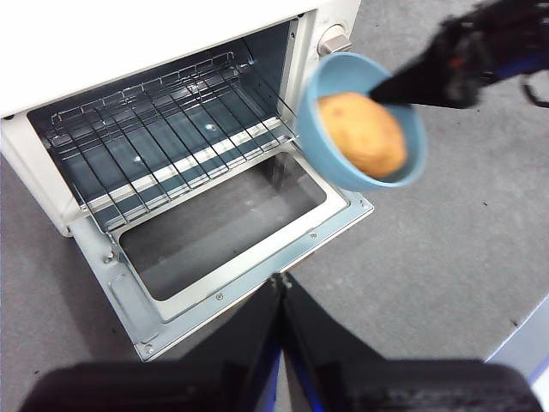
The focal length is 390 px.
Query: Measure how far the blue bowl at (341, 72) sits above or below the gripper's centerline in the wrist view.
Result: 6.0 cm up
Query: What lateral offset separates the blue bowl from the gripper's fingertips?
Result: 5.7 cm right
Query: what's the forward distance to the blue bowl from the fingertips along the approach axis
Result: 28.8 cm
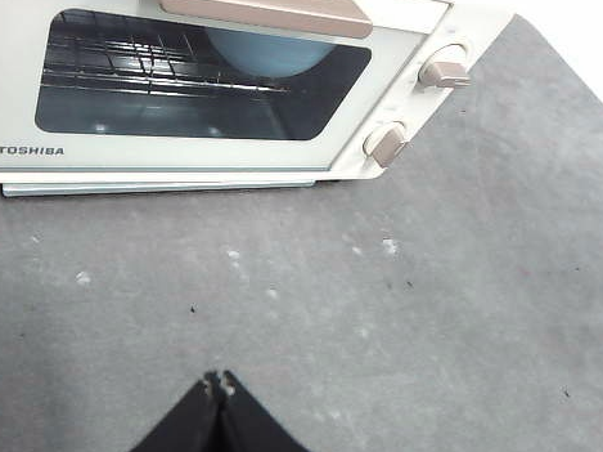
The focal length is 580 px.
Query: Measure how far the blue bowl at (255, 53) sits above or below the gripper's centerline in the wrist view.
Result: 7.1 cm up
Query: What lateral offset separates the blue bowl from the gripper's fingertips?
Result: 2.3 cm right
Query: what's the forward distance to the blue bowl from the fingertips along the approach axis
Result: 30.1 cm
